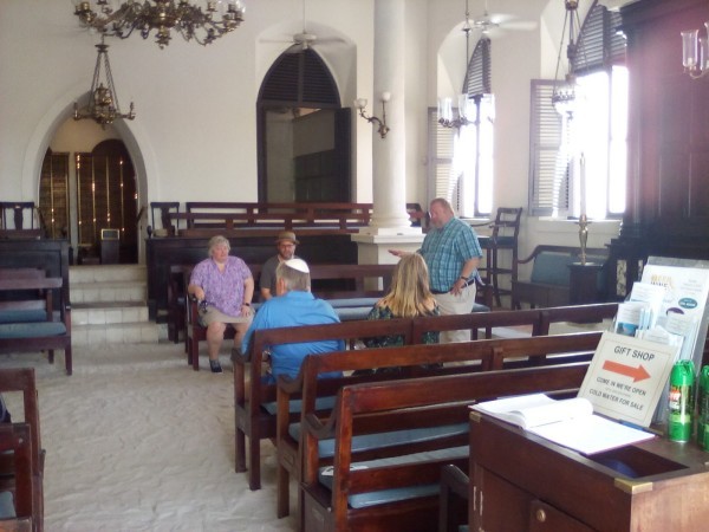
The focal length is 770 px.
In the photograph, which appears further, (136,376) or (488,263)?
(488,263)

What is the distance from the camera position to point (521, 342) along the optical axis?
313 cm

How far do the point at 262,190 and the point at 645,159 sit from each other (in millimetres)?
6718

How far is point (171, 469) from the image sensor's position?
397 cm

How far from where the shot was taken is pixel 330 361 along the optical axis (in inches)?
113

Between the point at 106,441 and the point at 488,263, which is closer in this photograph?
the point at 106,441

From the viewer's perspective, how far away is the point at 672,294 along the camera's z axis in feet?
6.07

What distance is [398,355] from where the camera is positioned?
2906mm

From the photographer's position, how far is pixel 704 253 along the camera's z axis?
5.61 m

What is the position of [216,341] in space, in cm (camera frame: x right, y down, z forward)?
(-112, 61, 626)

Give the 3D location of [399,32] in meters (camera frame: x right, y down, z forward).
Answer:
(0.48, -2.48, 8.18)

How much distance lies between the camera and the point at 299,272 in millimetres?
3816

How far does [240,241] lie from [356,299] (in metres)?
2.35

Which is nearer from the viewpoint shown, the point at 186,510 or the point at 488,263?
the point at 186,510

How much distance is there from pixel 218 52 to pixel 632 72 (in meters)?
6.44

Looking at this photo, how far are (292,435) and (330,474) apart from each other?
1.80ft

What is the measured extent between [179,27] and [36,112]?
3939mm

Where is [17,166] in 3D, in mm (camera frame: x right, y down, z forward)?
(-4500, -1332, 10250)

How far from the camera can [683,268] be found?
184 centimetres

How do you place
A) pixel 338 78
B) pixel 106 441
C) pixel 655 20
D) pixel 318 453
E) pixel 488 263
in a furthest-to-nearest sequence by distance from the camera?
pixel 338 78 → pixel 488 263 → pixel 655 20 → pixel 106 441 → pixel 318 453

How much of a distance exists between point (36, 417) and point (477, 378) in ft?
5.44

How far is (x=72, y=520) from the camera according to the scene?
333 centimetres

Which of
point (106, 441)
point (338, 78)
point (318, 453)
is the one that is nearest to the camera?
point (318, 453)
